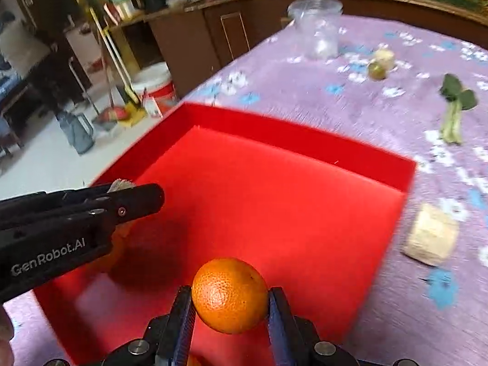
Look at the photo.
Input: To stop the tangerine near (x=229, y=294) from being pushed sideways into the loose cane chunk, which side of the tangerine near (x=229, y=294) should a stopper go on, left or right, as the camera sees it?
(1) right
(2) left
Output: 1
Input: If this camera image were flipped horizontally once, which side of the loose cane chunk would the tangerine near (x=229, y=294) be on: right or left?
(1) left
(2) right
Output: 2
